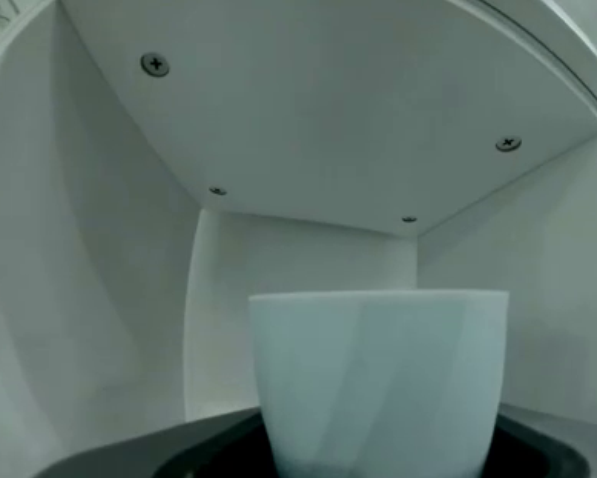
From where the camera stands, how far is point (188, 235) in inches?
9.15

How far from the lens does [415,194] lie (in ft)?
0.56

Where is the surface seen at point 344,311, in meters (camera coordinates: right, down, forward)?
(0.012, 0.019, 0.058)

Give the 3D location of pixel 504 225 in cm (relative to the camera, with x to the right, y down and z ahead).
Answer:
(14.1, -1.7, 12.3)

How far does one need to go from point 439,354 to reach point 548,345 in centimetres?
10.3

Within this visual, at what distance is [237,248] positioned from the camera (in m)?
0.25

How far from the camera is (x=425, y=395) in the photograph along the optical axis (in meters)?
0.05

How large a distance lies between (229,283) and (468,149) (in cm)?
23.0

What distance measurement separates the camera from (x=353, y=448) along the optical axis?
0.168 ft

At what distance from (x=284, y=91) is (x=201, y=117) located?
0.174 feet

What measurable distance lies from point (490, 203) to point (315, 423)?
0.607ft

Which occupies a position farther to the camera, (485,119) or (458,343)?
(485,119)

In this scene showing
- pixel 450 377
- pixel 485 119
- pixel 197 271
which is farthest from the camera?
pixel 197 271

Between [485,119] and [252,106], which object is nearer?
[485,119]

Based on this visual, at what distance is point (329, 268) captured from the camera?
0.800ft

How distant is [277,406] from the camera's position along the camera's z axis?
0.223 feet

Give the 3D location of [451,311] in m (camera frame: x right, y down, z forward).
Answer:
(0.040, 0.018, 0.049)

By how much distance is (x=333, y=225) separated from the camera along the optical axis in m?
0.26

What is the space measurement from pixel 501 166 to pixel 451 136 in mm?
43

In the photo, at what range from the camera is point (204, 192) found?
0.728ft

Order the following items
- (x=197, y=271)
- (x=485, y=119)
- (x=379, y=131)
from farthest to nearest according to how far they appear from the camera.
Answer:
(x=197, y=271), (x=379, y=131), (x=485, y=119)

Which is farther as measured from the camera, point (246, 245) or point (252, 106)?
point (246, 245)

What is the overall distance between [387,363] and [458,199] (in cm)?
16.3
